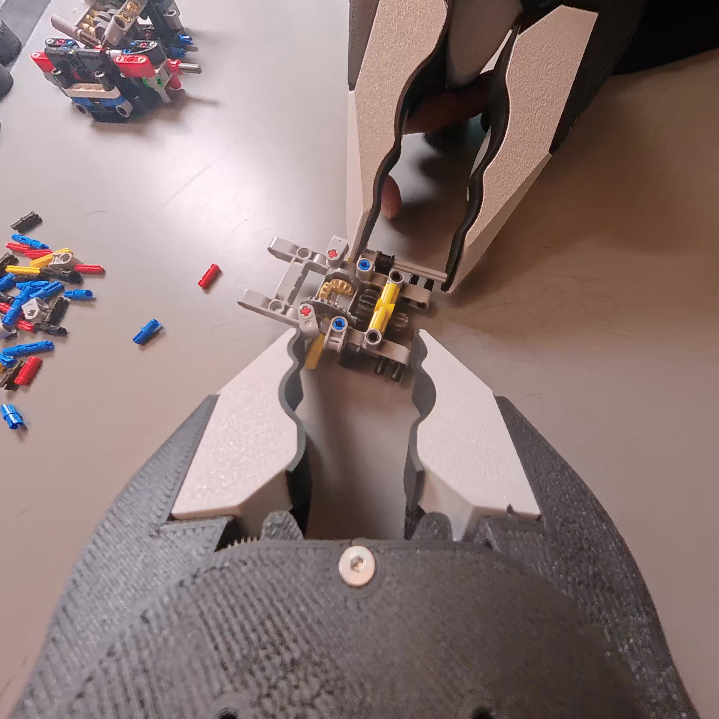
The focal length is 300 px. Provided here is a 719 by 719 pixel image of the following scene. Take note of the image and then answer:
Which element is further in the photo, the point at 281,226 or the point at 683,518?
the point at 281,226

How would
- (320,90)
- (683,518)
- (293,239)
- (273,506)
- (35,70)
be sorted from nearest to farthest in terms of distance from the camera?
(273,506) → (683,518) → (293,239) → (320,90) → (35,70)

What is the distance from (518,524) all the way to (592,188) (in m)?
0.20

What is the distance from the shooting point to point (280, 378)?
0.10 m

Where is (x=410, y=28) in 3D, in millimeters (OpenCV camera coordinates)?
(18, -120, 109)

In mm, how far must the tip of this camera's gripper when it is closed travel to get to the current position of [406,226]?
73

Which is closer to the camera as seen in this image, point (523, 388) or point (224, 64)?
point (523, 388)

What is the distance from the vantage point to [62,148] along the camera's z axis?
0.22m

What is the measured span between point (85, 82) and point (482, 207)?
0.28 meters

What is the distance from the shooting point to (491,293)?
160mm

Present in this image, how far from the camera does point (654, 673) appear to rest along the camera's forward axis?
0.140ft

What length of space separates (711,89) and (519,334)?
0.21m

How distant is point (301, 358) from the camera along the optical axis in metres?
0.13

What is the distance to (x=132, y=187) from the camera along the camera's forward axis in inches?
7.90

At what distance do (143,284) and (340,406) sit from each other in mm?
139

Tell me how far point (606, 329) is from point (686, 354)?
0.04 meters

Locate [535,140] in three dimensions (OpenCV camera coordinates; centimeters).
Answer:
(6.8, -8.5, 11.7)

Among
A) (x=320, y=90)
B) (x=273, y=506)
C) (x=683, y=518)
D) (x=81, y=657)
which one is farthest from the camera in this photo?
(x=320, y=90)

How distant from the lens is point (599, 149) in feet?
0.60

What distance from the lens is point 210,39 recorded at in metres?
0.24

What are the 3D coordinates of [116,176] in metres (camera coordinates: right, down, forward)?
(-0.165, -0.124, 0.204)

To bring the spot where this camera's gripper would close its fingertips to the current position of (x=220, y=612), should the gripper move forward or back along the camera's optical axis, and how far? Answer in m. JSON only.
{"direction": "back", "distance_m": 0.108}

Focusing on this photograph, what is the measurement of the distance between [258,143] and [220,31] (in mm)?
133

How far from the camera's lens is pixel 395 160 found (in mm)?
131

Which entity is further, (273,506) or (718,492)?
(718,492)

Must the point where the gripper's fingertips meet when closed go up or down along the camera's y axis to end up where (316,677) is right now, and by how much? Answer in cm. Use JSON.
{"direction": "down", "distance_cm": 5.6}

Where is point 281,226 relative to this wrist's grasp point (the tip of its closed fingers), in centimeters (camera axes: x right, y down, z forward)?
(-4.7, -6.6, 3.0)
